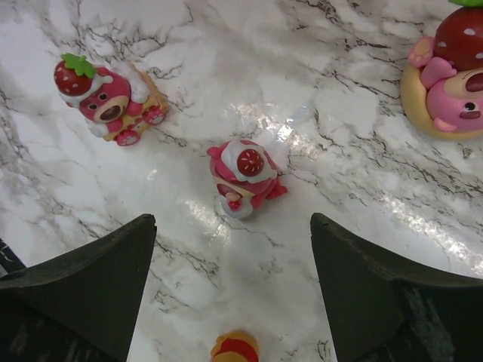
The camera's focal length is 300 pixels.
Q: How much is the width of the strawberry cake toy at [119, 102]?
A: 4.7 cm
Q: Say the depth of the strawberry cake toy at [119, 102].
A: 19.0 cm
